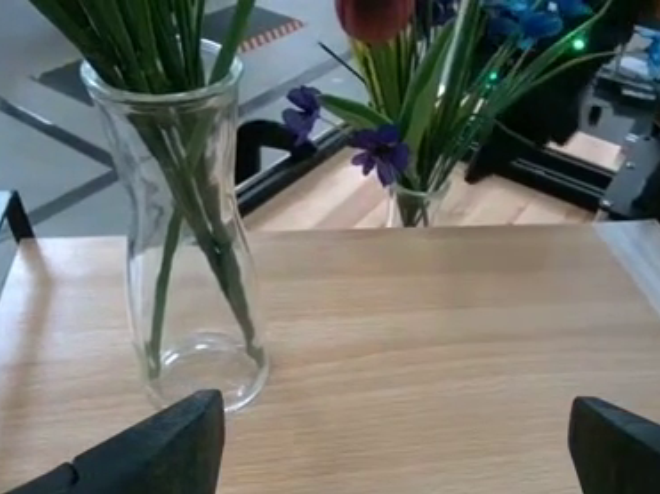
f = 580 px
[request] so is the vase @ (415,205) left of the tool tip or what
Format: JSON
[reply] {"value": false}
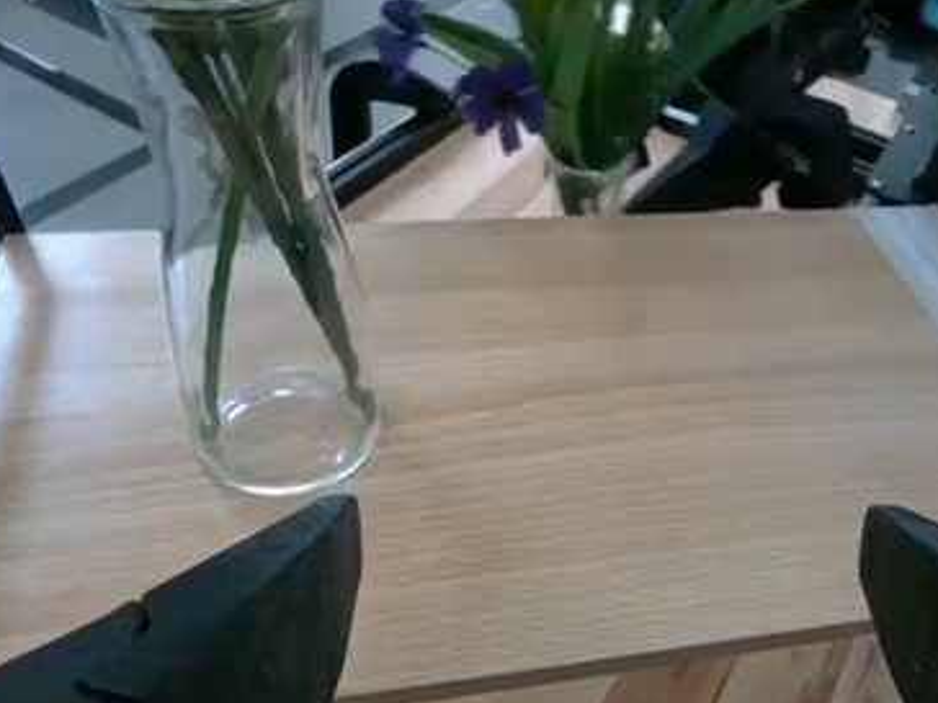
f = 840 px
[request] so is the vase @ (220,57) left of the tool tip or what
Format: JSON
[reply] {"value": true}
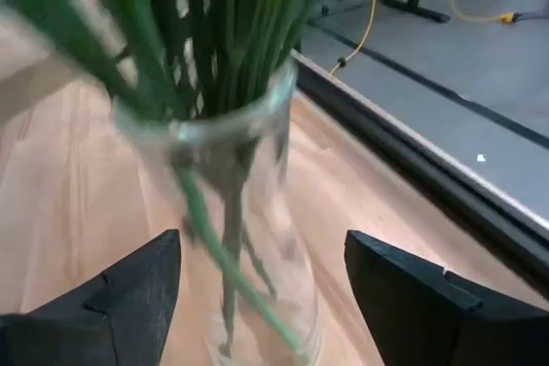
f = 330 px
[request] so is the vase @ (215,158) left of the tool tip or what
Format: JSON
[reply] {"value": true}
